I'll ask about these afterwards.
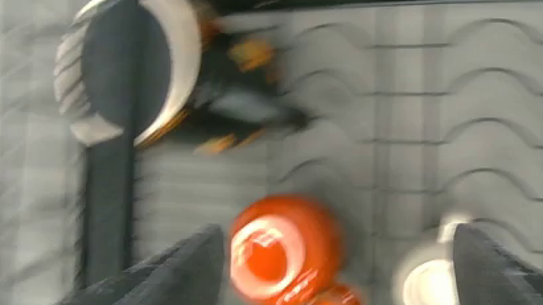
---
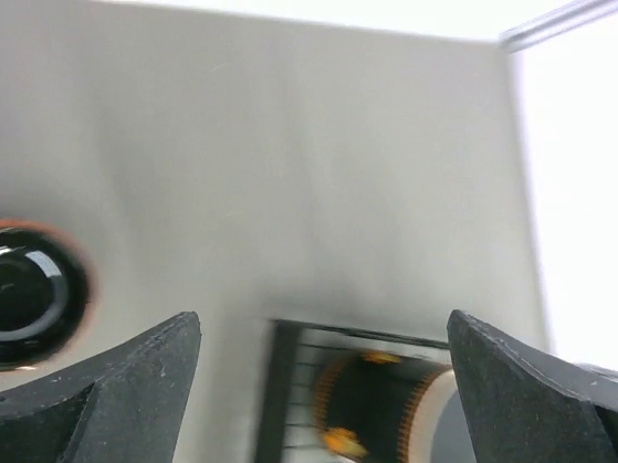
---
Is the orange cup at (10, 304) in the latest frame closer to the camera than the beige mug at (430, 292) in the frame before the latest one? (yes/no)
Yes
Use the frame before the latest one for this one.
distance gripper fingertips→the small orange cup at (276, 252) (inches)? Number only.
8.1
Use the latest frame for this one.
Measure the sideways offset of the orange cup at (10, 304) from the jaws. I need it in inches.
left: 6.9
